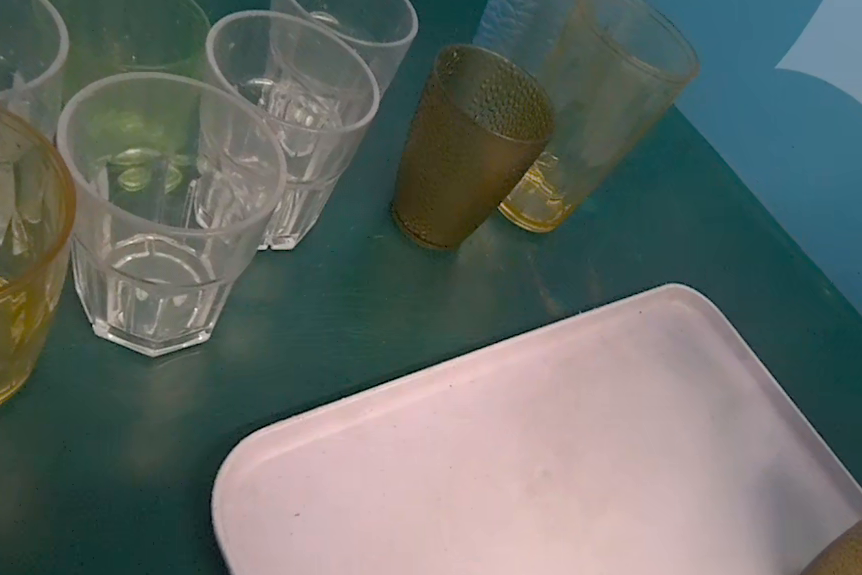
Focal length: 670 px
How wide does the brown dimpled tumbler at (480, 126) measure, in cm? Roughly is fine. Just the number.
7
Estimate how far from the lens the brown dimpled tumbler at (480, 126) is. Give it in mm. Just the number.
342
